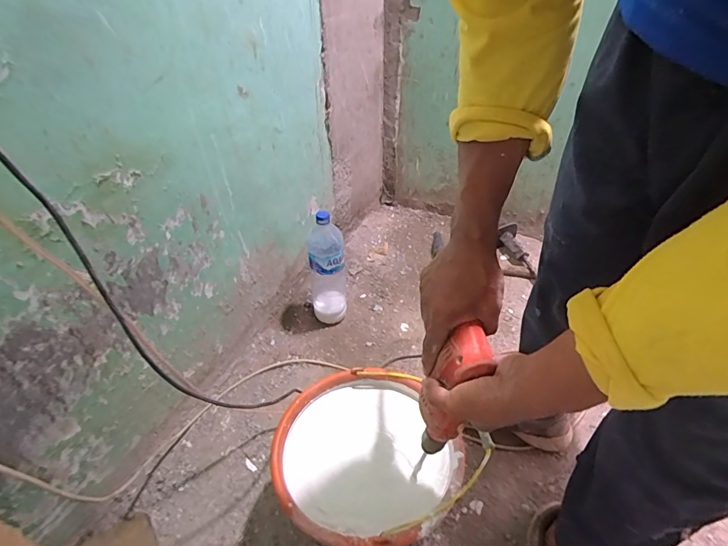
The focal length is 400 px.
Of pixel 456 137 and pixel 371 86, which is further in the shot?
pixel 371 86

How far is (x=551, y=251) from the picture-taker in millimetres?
580

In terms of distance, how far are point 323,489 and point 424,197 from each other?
1.009 m

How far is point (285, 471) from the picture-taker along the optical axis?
24.03 inches

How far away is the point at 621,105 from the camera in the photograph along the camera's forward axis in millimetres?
403

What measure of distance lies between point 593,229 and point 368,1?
0.864 metres

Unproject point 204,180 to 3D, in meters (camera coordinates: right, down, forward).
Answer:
(-0.283, -0.164, 0.708)

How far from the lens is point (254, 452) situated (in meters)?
0.811

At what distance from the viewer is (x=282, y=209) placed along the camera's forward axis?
0.945 m

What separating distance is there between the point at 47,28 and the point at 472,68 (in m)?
0.476

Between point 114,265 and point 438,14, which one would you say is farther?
point 438,14

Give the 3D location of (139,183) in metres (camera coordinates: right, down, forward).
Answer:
(-0.339, -0.135, 0.601)

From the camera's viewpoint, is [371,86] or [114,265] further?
[371,86]

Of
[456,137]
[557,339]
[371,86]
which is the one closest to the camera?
[557,339]

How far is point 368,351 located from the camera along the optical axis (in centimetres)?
98.5

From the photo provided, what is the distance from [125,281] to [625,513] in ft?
2.479

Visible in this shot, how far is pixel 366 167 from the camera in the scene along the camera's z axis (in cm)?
126.0

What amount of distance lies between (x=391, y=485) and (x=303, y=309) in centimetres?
57.3

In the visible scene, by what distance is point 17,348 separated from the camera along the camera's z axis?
0.513 metres

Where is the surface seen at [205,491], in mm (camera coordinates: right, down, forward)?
(-299, 413, 751)

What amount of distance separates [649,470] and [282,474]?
47.8 cm

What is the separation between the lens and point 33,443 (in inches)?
22.25

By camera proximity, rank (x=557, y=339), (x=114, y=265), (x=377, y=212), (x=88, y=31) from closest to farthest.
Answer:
(x=557, y=339) < (x=88, y=31) < (x=114, y=265) < (x=377, y=212)
